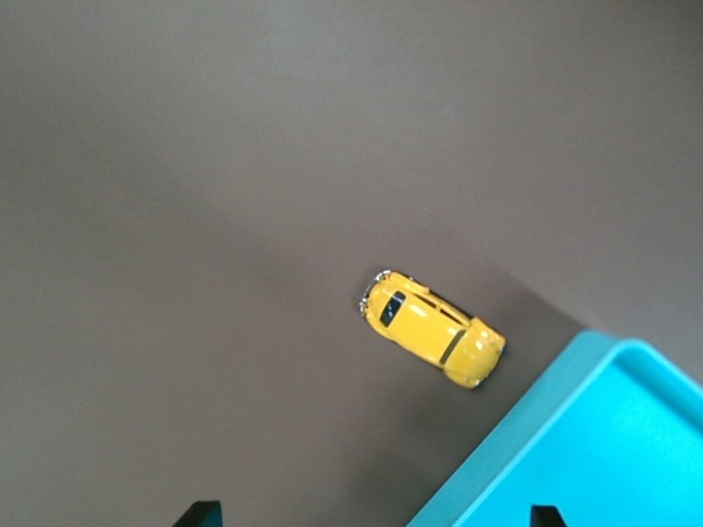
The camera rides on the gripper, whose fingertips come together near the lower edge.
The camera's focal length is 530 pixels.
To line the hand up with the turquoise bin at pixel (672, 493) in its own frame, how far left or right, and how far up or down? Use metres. 0.218 m to the right and 0.103 m down
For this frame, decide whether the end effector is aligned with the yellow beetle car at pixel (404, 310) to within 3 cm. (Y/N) N
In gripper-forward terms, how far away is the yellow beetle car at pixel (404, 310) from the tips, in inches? 8.5 in
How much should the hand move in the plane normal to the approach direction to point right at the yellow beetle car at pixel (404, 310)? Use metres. 0.005 m to the right and 0.046 m up
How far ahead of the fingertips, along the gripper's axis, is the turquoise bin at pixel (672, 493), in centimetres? 23.9 cm
